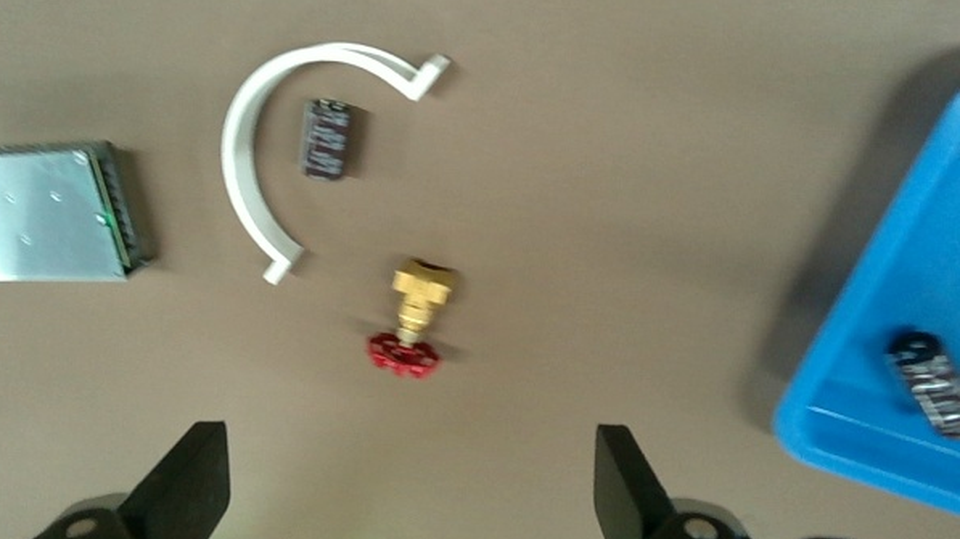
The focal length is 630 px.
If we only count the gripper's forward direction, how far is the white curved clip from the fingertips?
About 21.7 cm along the axis.
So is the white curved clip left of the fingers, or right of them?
Left, I think.
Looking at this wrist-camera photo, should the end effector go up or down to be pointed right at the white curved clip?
Shift up.
